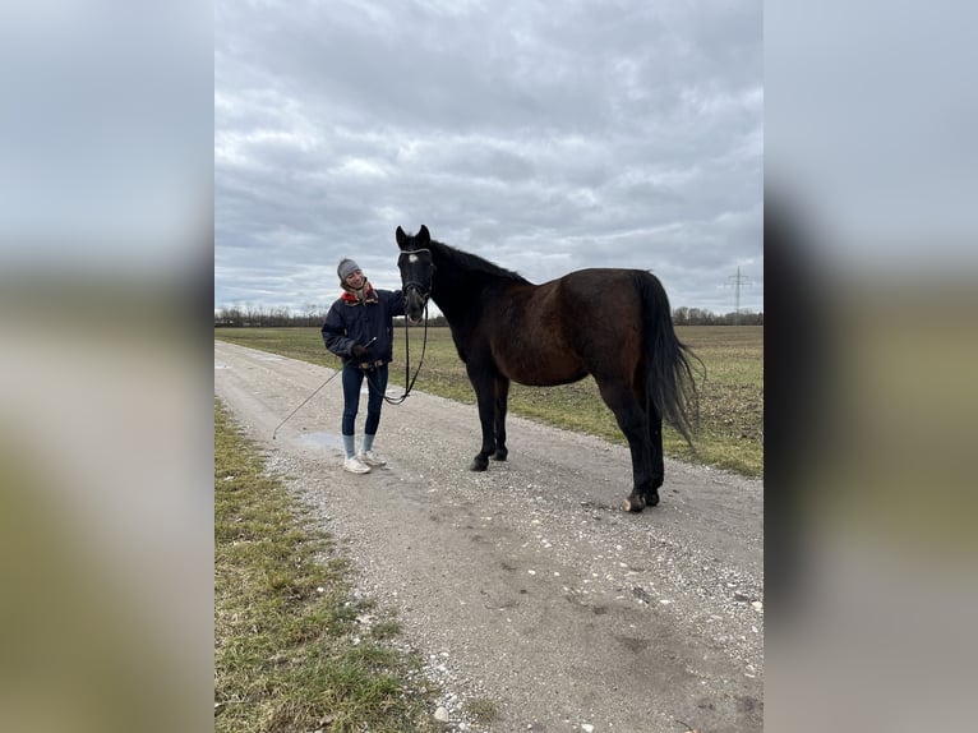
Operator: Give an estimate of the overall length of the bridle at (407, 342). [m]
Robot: Estimated 1.21m.
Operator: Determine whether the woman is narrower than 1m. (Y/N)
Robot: Y.
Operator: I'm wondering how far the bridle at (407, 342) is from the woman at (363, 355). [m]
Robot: That's roughly 0.45m.
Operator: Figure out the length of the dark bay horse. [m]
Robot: About 2.31m.
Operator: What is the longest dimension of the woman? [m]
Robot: Looks like 1.69m.
